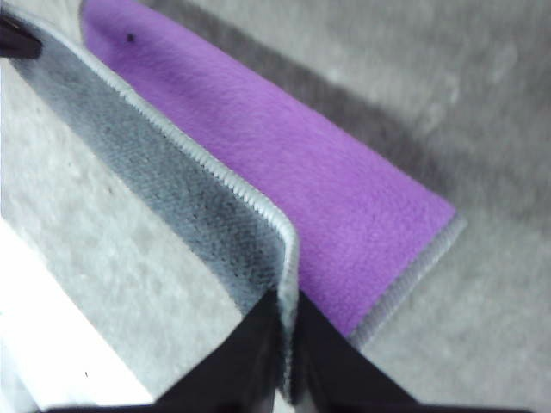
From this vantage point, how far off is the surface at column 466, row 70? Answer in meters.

Roughly 0.149 m from the viewpoint.

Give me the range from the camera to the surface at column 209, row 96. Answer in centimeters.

Maybe 19.6 cm.

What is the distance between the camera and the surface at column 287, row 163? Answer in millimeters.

The camera is 179 mm from the surface at column 287, row 163.

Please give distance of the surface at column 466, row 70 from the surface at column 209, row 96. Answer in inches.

The distance is about 4.6 in.

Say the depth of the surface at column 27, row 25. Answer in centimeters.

20.1 cm or so.

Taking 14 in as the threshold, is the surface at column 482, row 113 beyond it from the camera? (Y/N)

N.

